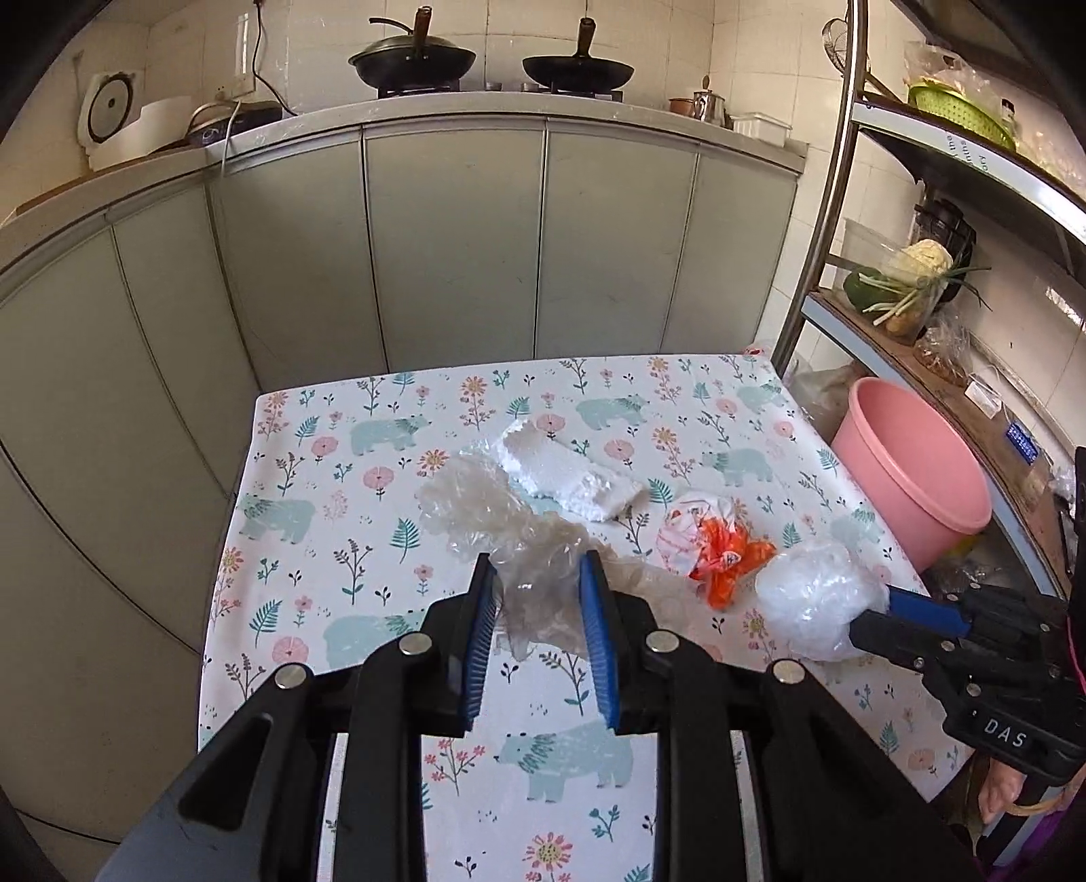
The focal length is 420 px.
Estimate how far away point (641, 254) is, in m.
0.97
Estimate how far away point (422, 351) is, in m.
1.03
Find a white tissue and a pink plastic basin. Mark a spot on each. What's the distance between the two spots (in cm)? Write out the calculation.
White tissue: pixel (544, 467), depth ~ 27.7 cm
Pink plastic basin: pixel (891, 469), depth ~ 27.0 cm
Difference in the image plane ~ 30.5 cm
Depth difference = 27.7 - 27.0 = 0.7 cm
Total distance = sqrt(difference in the image plane**2 + depth difference**2) = sqrt(30.5**2 + 0.7**2) = 30.5 cm
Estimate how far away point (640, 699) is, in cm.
6.6
